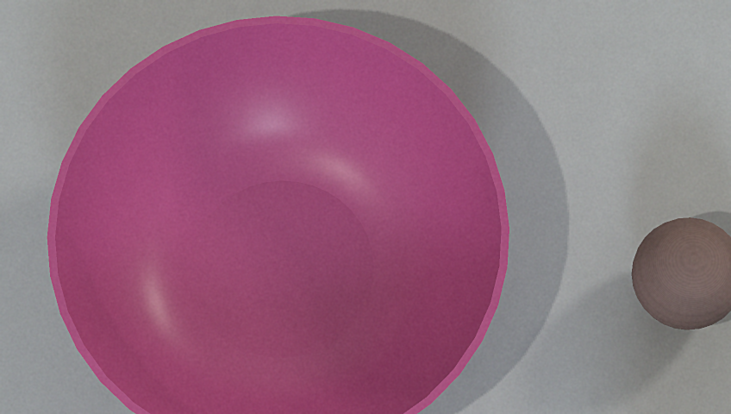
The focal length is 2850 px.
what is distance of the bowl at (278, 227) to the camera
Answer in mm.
1110 millimetres
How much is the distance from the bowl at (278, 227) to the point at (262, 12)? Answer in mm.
91 millimetres
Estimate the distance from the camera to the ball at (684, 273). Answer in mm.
1065 millimetres
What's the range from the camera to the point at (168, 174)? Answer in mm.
1106 millimetres
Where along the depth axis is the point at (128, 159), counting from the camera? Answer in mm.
1093 millimetres
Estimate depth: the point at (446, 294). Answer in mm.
1084 millimetres
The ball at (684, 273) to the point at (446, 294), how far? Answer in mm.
91 millimetres
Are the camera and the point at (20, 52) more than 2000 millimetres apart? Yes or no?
no
